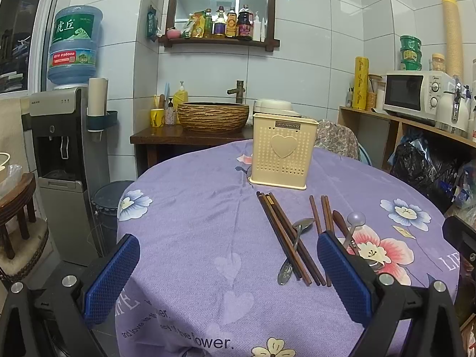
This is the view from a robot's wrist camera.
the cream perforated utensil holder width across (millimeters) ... 129
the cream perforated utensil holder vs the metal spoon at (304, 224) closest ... metal spoon
